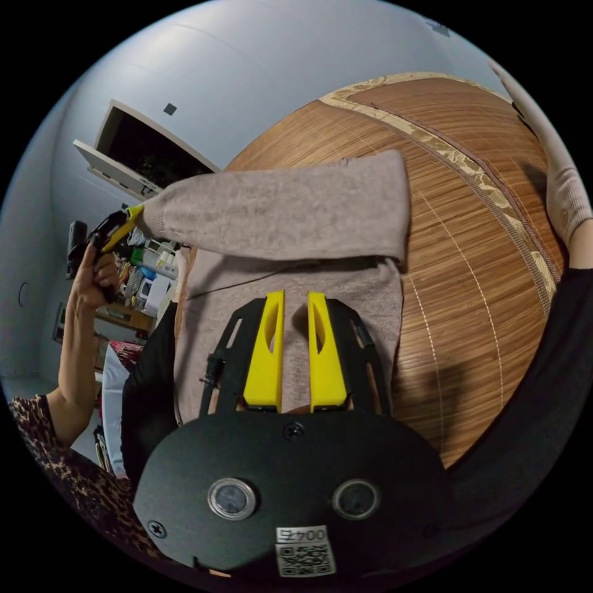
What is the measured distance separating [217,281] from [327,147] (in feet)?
1.451

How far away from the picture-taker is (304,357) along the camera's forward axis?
0.205m

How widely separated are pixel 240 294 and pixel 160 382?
0.383 meters

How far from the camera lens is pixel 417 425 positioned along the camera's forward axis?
115mm

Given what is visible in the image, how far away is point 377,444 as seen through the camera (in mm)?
40

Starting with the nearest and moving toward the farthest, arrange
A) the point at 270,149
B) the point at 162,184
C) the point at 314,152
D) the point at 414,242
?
the point at 414,242 → the point at 314,152 → the point at 270,149 → the point at 162,184

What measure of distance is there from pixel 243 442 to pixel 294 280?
0.226 meters

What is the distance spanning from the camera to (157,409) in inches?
12.73

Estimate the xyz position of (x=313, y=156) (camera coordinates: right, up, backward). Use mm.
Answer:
(42, 377, -351)

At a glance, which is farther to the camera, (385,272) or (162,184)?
(162,184)

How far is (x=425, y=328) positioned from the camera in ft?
0.458

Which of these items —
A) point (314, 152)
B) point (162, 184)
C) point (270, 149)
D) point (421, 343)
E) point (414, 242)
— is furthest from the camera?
point (162, 184)

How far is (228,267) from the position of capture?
0.385 m

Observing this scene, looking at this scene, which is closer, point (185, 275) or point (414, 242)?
point (414, 242)

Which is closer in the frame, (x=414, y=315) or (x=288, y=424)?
(x=288, y=424)

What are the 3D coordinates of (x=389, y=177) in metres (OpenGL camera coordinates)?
(0.134, 0.181, -0.190)

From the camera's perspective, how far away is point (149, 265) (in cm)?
197.4

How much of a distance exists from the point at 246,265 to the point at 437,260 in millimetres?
318

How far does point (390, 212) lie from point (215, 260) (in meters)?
0.428

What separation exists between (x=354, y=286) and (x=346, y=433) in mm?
169

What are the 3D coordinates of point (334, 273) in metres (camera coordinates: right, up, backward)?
(0.048, 0.038, -0.216)

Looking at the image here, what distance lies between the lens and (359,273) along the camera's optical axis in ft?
0.639

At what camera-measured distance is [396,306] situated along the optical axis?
15.9 centimetres
